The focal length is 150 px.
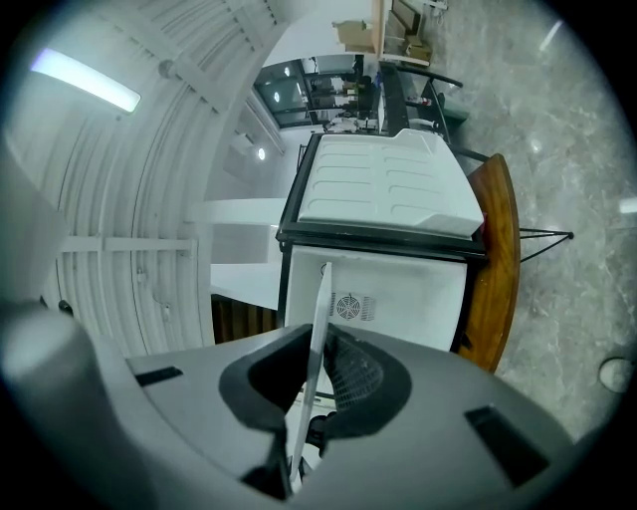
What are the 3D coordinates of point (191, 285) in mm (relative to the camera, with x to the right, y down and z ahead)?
(-1491, 360, 1467)

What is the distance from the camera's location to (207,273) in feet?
5.345

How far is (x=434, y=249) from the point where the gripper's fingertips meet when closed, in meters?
0.283

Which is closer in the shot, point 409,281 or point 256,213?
point 409,281

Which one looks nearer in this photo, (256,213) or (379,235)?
(379,235)

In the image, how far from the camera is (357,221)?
27.4cm

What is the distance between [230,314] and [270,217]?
5.974 feet

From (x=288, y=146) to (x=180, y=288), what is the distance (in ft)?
25.322

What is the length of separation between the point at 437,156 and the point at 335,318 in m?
0.627

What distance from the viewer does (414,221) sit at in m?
0.257

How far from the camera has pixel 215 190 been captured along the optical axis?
1.562 m

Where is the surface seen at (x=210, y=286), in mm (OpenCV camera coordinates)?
(-1373, 403, 1683)

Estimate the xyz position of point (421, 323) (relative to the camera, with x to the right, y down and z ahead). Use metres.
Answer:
(0.370, 0.243, 0.448)

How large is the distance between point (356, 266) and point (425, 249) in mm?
284

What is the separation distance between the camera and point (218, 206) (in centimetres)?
136.5

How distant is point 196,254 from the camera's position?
147.1 cm

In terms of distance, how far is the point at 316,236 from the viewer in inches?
11.62

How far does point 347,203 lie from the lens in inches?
12.01

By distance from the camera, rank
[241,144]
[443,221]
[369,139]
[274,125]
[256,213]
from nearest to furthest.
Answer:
[443,221] < [369,139] < [256,213] < [241,144] < [274,125]

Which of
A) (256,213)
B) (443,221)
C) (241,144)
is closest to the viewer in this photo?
(443,221)

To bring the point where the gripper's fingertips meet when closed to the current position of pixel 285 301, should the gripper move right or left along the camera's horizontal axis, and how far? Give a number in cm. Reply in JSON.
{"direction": "left", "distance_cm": 6.9}

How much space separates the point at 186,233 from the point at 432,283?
88.65 inches

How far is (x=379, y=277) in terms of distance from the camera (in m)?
0.515

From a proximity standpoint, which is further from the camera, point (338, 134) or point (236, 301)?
point (236, 301)

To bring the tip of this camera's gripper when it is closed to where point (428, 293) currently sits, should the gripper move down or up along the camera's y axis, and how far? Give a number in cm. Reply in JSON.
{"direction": "down", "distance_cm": 7.8}

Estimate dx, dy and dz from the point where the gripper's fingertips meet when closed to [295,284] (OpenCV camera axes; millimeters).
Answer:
(-46, 17, 247)

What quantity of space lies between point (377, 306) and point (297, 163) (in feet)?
25.473
